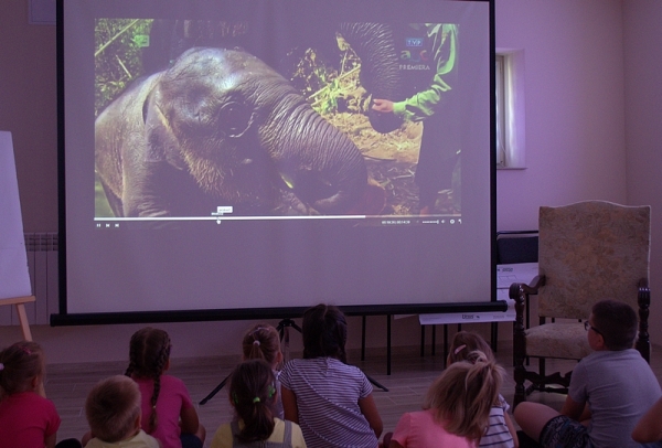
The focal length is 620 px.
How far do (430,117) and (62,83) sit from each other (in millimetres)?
2282

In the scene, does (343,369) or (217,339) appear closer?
(343,369)

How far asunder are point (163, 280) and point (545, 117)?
129 inches

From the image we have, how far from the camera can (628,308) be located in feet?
7.63

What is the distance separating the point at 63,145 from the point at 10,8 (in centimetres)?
132

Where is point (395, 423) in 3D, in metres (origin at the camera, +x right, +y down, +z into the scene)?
(0.34, 1.04, 3.28)

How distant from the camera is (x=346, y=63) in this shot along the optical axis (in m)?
4.00

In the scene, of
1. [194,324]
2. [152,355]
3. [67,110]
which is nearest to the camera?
[152,355]

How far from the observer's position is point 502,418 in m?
1.88

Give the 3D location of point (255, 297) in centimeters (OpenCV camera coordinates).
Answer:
(-47, 46, 390)

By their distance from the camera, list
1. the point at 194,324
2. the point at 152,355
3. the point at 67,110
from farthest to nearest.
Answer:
the point at 194,324
the point at 67,110
the point at 152,355

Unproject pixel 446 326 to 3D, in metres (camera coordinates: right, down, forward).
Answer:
(0.87, 0.77, 4.70)

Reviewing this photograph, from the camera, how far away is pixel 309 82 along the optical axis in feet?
13.0

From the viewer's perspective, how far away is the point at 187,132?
3.82 meters

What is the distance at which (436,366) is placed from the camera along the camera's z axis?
4480 millimetres

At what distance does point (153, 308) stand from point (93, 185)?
0.82 meters

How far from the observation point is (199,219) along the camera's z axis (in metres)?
3.82

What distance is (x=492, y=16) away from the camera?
416 cm

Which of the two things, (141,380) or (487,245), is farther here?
(487,245)

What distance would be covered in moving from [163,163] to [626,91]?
3.82 metres

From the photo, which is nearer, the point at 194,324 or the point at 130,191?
the point at 130,191

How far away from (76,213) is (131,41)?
109 cm

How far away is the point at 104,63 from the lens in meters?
3.75
